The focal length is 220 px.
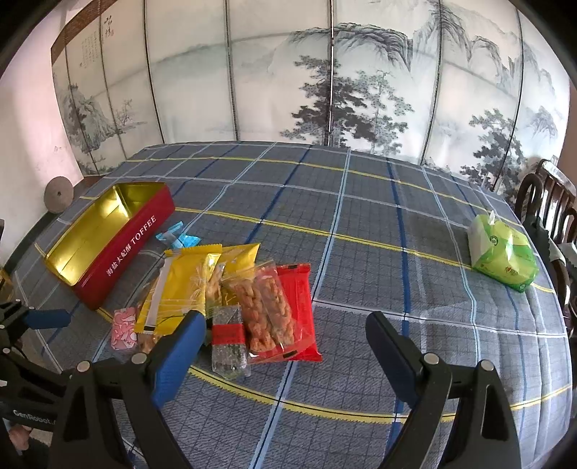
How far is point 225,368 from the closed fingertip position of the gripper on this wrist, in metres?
0.071

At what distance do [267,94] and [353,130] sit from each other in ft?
1.435

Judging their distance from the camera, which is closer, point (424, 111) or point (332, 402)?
point (332, 402)

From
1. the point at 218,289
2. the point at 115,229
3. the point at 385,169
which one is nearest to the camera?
the point at 218,289

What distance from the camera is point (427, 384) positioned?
0.052 metres

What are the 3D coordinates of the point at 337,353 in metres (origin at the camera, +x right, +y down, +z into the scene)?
(0.049, 0.096, 0.185)

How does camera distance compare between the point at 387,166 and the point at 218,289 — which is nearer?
the point at 218,289

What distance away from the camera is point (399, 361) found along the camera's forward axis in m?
0.069

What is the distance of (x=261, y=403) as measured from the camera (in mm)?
153

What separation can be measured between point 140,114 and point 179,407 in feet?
5.041

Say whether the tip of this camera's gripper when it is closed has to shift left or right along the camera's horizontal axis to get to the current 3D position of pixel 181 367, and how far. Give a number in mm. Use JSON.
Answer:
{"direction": "left", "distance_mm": 44}

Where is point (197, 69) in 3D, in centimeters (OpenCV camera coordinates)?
(-44.4, -92.0, 78.6)

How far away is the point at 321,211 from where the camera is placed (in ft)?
1.107

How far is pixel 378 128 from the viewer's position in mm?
841

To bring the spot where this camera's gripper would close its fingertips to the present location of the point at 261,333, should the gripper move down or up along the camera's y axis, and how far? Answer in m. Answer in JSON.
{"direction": "down", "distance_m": 0.031}

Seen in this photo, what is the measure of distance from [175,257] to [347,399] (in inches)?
8.29

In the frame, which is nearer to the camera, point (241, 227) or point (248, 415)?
point (248, 415)

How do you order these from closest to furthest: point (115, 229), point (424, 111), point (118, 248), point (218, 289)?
point (218, 289), point (118, 248), point (115, 229), point (424, 111)

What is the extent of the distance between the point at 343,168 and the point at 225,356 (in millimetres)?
432

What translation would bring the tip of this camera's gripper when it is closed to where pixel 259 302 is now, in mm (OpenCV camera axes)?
(-23, 10, 63)

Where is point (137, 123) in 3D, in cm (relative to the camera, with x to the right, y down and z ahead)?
(-95.4, -82.2, 103.6)

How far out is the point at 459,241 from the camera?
0.285 metres

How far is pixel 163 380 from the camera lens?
2.38 inches

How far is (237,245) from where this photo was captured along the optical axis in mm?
287

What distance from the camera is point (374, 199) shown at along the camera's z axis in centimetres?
36.3

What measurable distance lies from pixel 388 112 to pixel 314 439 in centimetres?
109.4

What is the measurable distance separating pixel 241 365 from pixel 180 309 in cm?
7.0
